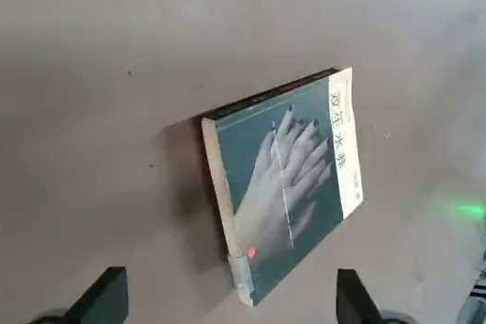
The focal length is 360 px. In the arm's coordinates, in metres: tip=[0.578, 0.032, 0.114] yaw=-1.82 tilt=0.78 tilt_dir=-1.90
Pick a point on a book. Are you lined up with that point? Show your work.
Book: pixel (281, 146)
Going straight down, the gripper lands at: (120, 211)
Error right in the image ≈ 0.134 m
Error up in the image ≈ 0.033 m
Image right, in the arm's axes = (cos(yaw), sin(yaw)) = (cos(-1.82), sin(-1.82)) = (-0.247, -0.969)
Image up, in the arm's axes = (-sin(yaw), cos(yaw)) = (0.969, -0.247)
Move = error right · image right + error up · image up = 0.134 · (-0.247, -0.969) + 0.033 · (0.969, -0.247) = (-0.001, -0.138) m
Goal = tip + move = (0.578, 0.032) + (-0.001, -0.138) = (0.577, -0.106) m
Distance to move = √((-0.001)² + (-0.138)²) = 0.138 m
Lined up (within 0.02 m)? 0.138 ≥ 0.02, so no
